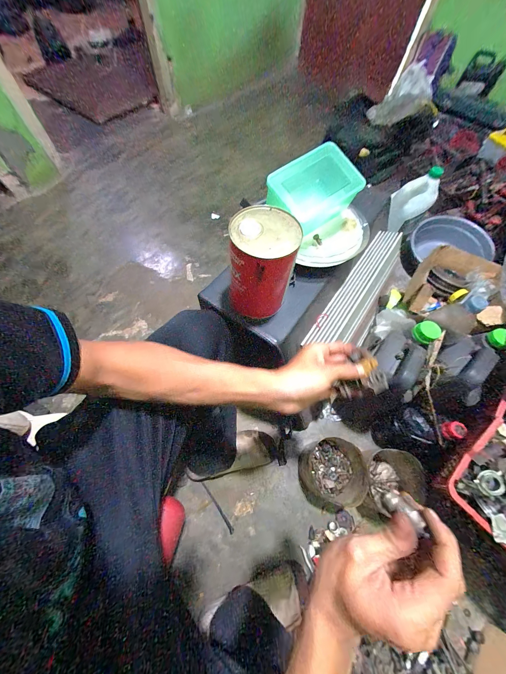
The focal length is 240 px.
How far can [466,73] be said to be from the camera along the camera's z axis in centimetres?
122.9

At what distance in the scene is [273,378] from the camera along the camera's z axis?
0.982 ft

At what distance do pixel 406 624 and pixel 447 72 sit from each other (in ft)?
6.80

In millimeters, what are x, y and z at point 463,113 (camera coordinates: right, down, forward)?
(1157, -1228, 1335)

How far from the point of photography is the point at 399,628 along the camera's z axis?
0.538 ft

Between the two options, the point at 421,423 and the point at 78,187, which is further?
the point at 78,187

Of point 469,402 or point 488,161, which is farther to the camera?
point 488,161

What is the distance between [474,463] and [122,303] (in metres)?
1.10

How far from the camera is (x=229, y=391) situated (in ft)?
1.00

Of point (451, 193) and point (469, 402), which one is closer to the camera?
point (469, 402)

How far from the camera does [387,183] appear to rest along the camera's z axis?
132.5 centimetres

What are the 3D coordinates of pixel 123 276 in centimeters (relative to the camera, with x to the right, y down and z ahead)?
(-50.6, -23.7, 95.0)

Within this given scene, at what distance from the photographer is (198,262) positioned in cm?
101.1

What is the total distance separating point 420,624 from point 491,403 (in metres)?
0.49

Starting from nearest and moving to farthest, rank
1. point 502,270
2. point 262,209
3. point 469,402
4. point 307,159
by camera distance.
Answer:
point 262,209 → point 307,159 → point 469,402 → point 502,270

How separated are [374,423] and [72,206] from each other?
5.617ft

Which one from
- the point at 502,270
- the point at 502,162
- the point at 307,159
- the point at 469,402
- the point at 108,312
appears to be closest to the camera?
the point at 307,159

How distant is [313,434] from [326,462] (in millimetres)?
85

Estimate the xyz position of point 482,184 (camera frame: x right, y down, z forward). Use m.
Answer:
(1.049, -0.698, 1.111)

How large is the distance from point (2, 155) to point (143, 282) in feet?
3.14

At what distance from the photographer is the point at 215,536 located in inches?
23.75

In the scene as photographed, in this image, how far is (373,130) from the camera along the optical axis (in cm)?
107.9

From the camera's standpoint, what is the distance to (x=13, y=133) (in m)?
1.07
